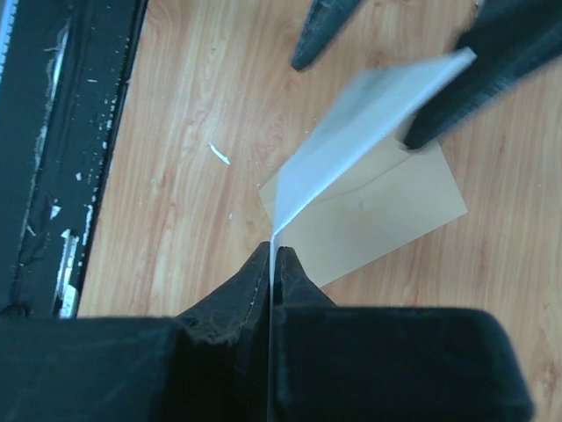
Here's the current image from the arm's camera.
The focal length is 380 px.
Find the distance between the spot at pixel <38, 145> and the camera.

40.2 cm

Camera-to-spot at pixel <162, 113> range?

41.8 cm

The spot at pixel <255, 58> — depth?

42.9 cm

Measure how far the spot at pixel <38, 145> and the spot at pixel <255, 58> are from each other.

25.2 cm

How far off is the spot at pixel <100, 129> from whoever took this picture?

41.1 cm

